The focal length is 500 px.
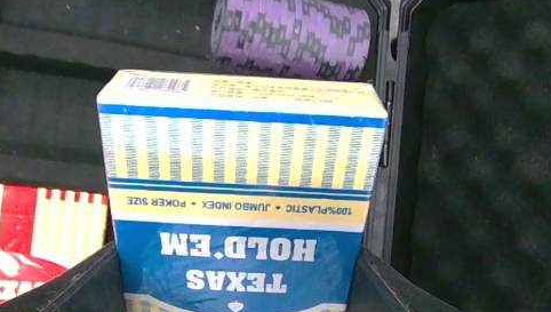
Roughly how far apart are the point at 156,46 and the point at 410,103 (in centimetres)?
12.7

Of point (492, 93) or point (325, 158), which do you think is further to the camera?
point (492, 93)

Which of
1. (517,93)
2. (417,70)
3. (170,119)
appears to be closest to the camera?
(170,119)

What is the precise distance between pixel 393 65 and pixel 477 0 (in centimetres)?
4.9

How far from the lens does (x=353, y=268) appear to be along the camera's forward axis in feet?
0.433

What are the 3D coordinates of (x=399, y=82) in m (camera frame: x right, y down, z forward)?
(0.060, -0.035, 0.248)

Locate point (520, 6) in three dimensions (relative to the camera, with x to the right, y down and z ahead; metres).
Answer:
(0.114, -0.069, 0.239)

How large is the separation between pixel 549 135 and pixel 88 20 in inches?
8.40

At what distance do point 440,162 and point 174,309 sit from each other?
164 mm

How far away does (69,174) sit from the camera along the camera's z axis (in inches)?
7.80

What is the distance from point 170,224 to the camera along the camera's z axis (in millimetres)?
122

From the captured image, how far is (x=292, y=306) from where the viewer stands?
13.5 cm

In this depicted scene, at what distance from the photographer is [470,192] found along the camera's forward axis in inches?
9.37

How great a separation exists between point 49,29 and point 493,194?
0.710 ft

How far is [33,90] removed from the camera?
0.715 feet

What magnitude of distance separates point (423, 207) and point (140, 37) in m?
0.161

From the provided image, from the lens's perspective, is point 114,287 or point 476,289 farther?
point 476,289

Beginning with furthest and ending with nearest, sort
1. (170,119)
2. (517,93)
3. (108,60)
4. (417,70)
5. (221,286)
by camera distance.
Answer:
1. (417,70)
2. (517,93)
3. (108,60)
4. (221,286)
5. (170,119)

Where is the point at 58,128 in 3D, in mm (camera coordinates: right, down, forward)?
(-97, -12, 219)

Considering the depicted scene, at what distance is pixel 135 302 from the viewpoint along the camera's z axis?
13.3 centimetres

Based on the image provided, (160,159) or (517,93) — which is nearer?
(160,159)

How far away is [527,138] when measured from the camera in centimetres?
22.8

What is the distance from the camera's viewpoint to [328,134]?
0.111m
